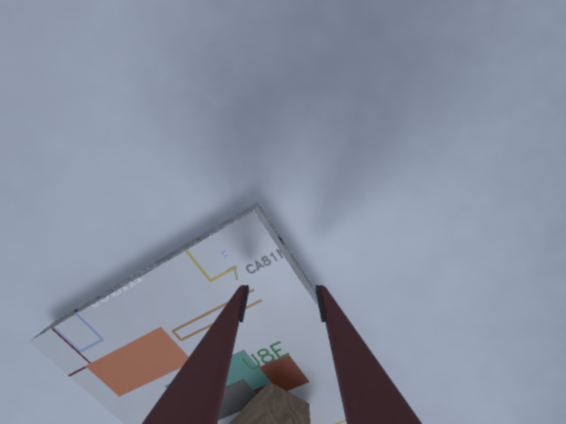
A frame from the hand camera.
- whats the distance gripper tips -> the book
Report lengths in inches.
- 2.6 in.
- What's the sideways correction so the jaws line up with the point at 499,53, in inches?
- 3.8 in right.
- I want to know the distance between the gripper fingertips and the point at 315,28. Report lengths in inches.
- 4.7 in.
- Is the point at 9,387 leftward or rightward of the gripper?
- Left.
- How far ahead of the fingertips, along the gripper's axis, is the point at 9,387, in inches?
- 1.3 in.
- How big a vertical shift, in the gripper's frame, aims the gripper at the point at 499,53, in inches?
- 4.0 in up.
